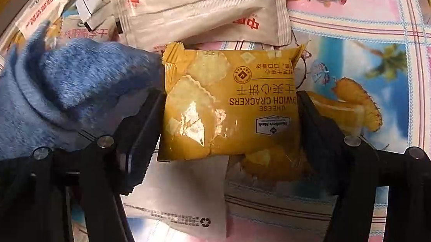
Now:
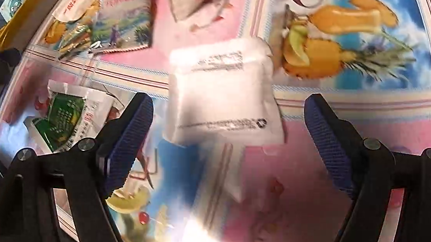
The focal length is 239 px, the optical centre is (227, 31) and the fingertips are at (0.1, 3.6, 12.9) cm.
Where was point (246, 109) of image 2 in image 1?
[192, 207]
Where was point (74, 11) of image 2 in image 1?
[36, 27]
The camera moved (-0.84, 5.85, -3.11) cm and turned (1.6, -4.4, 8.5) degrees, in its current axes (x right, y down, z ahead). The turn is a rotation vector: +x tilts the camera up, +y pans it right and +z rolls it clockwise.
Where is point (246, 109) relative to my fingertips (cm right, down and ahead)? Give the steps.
Match in image 1: (192, 207)
Lens distortion: too large to triangulate
Estimated depth ~ 13.9 cm
Right of the camera ~ 1.2 cm
Down from the camera ~ 4.7 cm
Offset = (right, down, depth) - fingertips = (1.2, 4.7, 13.9) - (0.1, 3.6, 12.9) = (1.1, 1.1, 1.0) cm
Between the fingers? maybe
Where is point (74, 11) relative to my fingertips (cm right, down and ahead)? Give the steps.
Match in image 1: (36, 27)
Lens distortion: too large to triangulate
Estimated depth ~ 25.3 cm
Right of the camera ~ -18.9 cm
Down from the camera ~ -2.5 cm
Offset = (right, down, depth) - fingertips = (-18.9, -2.5, 25.3) - (0.1, 3.6, 12.9) = (-19.0, -6.1, 12.4) cm
Between the fingers? no
